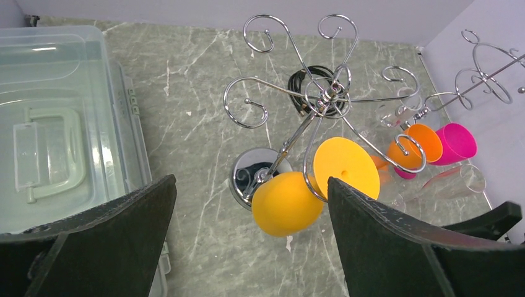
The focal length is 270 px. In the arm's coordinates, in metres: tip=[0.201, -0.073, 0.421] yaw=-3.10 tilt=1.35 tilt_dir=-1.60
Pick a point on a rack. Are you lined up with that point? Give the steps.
Rack: pixel (261, 163)
Going straight down, the gripper lands at: (200, 249)
Offset right in the image ≈ 0.112 m
Offset up in the image ≈ 0.179 m
Image right, in the arm's axes = (cos(yaw), sin(yaw)) = (cos(-3.10), sin(-3.10)) = (-0.999, -0.042)
Image up, in the arm's axes = (-sin(yaw), cos(yaw)) = (0.042, -0.999)
Move = offset right · image right + offset up · image up = 0.112 · (-0.999, -0.042) + 0.179 · (0.042, -0.999) = (-0.104, -0.184) m
New position = tip + move = (0.201, -0.073) + (-0.104, -0.184) = (0.097, -0.257) m
Distance to move = √((-0.104)² + (-0.184)²) = 0.211 m
Lined up (within 0.02 m)? 0.211 ≥ 0.02, so no
